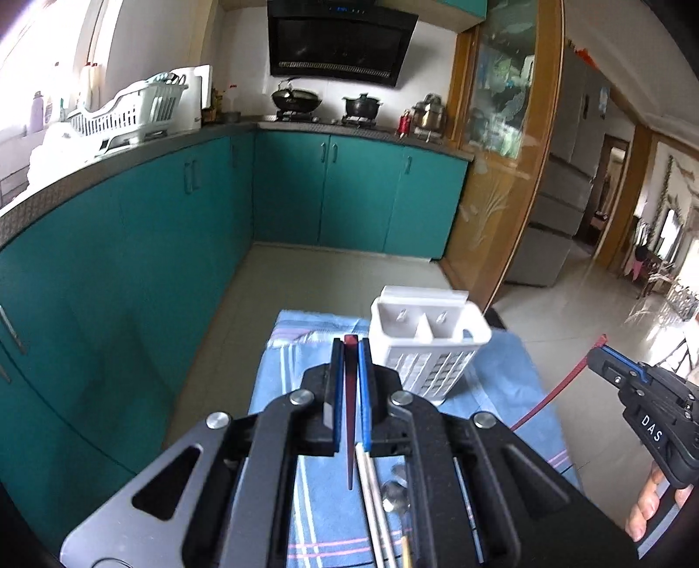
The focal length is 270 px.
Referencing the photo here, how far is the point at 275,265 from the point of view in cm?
151.2

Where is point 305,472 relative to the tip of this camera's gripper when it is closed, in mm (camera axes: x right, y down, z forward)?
(-56, 211, 140)

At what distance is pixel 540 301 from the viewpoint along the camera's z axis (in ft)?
5.397

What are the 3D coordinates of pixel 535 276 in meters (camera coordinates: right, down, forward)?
(1.447, -0.005, 1.732)

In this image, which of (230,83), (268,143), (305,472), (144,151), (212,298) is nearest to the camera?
(305,472)

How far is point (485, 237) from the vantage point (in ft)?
4.330

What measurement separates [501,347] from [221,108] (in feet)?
5.973

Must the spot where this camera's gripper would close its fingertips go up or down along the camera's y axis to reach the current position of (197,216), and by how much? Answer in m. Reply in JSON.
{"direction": "up", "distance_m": 0.249}

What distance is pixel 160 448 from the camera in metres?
0.543

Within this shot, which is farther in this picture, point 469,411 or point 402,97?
point 402,97

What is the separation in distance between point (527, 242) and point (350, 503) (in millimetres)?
1866

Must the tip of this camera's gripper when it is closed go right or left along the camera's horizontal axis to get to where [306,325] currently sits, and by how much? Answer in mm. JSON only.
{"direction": "left", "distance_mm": 80}

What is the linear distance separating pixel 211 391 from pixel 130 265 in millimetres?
544

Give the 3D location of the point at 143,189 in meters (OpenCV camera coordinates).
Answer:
(-0.504, -0.213, 0.485)

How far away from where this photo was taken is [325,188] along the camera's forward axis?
59.09 inches

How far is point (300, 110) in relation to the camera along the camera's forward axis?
4.597 feet

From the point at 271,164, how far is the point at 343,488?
151.9 centimetres

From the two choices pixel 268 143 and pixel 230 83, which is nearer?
pixel 268 143

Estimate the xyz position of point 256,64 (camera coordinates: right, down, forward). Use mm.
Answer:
(-676, -1534, 1400)

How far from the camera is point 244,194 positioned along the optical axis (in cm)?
133.0

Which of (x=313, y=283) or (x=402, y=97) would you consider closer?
(x=313, y=283)

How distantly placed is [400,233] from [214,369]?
4.353 ft

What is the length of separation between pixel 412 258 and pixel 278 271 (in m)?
0.903

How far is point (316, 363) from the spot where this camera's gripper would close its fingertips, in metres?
0.313

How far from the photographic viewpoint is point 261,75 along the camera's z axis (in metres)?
1.454

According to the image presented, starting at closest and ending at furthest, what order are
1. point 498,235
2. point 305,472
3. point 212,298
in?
point 305,472 < point 212,298 < point 498,235

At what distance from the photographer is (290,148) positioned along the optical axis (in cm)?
135.5
